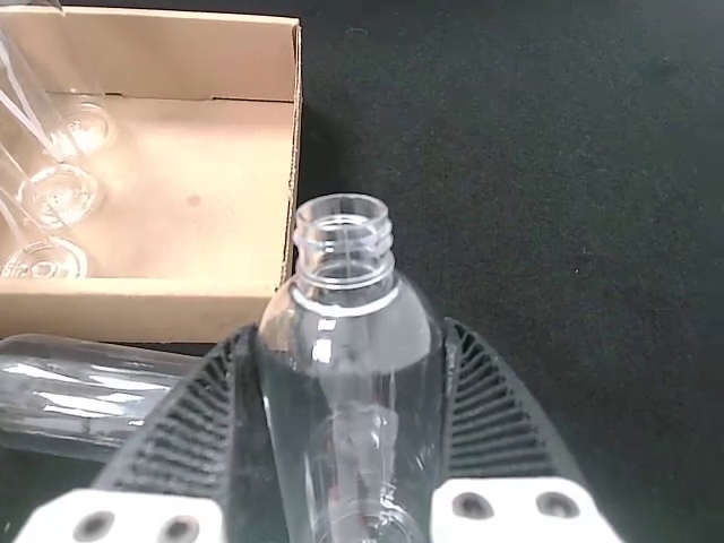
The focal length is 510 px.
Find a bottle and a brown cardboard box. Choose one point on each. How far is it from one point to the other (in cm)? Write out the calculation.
Bottle: at (351, 356), depth ≈ 10.7 cm
Brown cardboard box: at (187, 243), depth ≈ 24.8 cm
Difference across the image ≈ 8.6 cm
Depth difference = 24.8 - 10.7 = 14.1 cm
Total distance = √(difference across the image² + depth difference²) = √(8.6² + 14.1²) = 16.5 cm
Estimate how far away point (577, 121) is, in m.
0.29
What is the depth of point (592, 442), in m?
0.21
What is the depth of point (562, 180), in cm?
27.1
